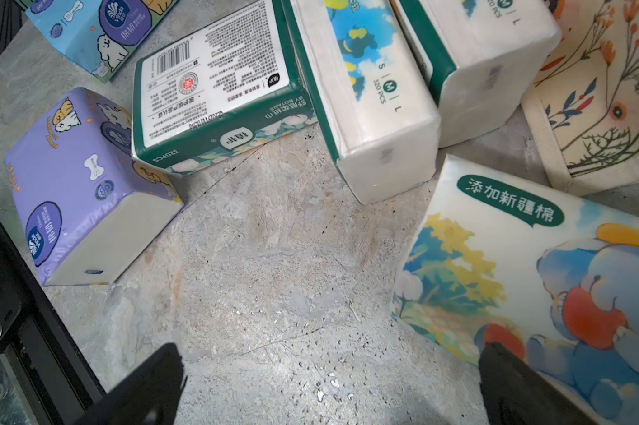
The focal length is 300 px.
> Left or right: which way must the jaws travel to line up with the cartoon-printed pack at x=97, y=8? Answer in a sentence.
Relative to my fingers, the cartoon-printed pack at x=97, y=8 is on my left.
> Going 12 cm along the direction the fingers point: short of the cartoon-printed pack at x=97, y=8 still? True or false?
True.
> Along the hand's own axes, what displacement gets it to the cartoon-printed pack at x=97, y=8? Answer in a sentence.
In the end effector's own frame, reaching the cartoon-printed pack at x=97, y=8 takes a move of 22.3 cm to the left, 10.1 cm up and 27.1 cm forward.
